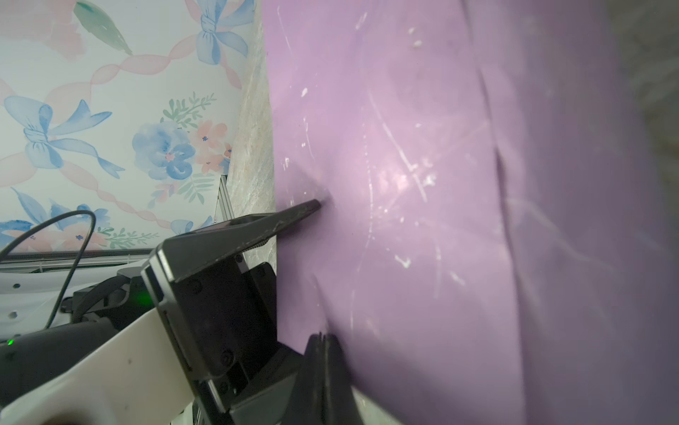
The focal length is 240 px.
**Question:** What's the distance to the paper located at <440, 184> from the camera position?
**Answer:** I'd estimate 5 cm.

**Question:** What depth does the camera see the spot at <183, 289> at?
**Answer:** The camera is 12 cm from the spot at <183, 289>.

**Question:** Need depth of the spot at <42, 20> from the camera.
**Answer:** Its depth is about 41 cm.

